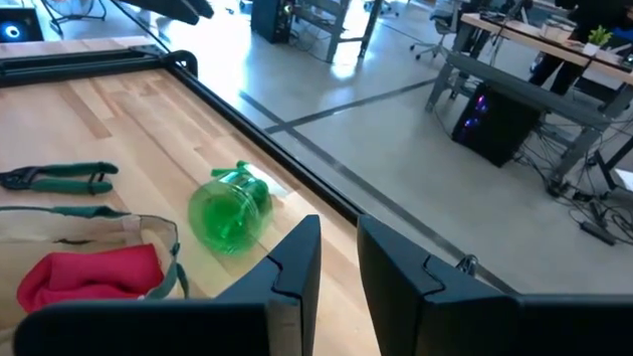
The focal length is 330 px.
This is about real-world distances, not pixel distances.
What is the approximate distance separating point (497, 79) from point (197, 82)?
2.416m

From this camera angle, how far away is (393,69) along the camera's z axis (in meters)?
3.691

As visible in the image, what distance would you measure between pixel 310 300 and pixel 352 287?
0.336 meters

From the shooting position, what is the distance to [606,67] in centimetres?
205.9

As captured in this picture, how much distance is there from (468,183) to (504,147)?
514mm

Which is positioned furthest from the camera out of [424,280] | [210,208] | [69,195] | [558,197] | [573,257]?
[558,197]

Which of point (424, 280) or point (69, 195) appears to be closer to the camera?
point (424, 280)

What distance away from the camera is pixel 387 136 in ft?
8.262

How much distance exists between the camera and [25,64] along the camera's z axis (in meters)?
0.572

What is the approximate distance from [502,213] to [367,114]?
125.3 cm

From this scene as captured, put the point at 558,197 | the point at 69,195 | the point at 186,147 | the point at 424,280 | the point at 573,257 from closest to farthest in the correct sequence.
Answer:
the point at 424,280, the point at 69,195, the point at 186,147, the point at 573,257, the point at 558,197

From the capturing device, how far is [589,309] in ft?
0.118

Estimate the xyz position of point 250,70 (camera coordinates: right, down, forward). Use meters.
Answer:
(-0.576, -0.935, 2.843)

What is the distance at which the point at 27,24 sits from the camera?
1699mm

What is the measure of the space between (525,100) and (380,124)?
1.033 m

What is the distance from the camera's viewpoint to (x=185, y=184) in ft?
1.506

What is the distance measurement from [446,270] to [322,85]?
2.997 m

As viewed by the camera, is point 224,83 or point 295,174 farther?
point 224,83

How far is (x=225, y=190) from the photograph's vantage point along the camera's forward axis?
1.133 ft

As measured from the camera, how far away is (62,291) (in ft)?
0.601

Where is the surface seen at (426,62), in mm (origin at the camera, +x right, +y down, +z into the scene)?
(1399, -1465, 4147)

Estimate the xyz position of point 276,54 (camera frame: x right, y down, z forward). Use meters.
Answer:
(-0.400, -1.239, 3.274)

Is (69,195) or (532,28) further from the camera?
(532,28)
